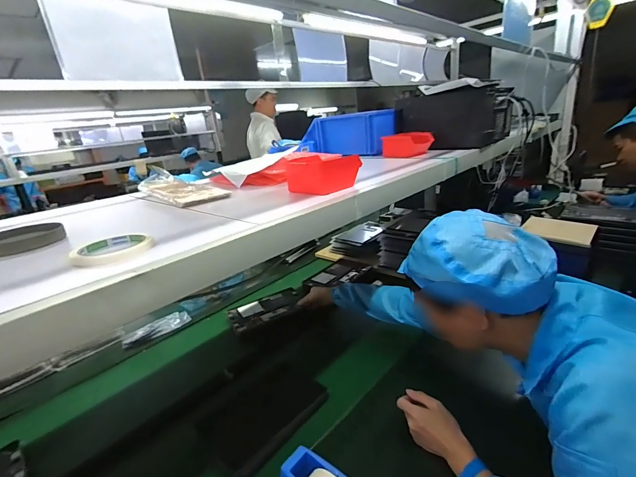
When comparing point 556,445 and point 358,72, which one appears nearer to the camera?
point 556,445

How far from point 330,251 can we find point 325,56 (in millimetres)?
980

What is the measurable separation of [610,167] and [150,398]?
2.426 meters

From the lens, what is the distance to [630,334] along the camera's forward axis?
0.460 metres

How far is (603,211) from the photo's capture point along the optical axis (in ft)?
5.092

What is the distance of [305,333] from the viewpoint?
100.0 cm

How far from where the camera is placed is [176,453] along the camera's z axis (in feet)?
2.157

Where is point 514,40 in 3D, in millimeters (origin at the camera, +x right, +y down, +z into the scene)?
(628, -634, 1055)

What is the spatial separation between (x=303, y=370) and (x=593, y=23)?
2.313 meters

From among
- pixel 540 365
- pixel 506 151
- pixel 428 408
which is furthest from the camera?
pixel 506 151

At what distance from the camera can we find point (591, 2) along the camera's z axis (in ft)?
5.693

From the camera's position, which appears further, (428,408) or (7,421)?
(7,421)

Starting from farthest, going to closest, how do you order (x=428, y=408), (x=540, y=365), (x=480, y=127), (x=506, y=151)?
(x=506, y=151) → (x=480, y=127) → (x=428, y=408) → (x=540, y=365)

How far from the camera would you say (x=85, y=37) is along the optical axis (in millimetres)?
847

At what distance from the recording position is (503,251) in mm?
498

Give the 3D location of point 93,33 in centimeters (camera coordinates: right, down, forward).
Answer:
(-58.2, -53.3, 85.7)

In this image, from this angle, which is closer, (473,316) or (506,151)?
(473,316)

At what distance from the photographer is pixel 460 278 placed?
1.580 feet

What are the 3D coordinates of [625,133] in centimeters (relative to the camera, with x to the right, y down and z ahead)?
(158.8, -54.4, 170.5)

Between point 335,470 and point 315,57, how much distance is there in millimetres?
1713

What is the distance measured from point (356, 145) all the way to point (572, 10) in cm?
169.8

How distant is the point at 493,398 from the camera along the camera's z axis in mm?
791

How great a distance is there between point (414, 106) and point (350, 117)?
240 millimetres
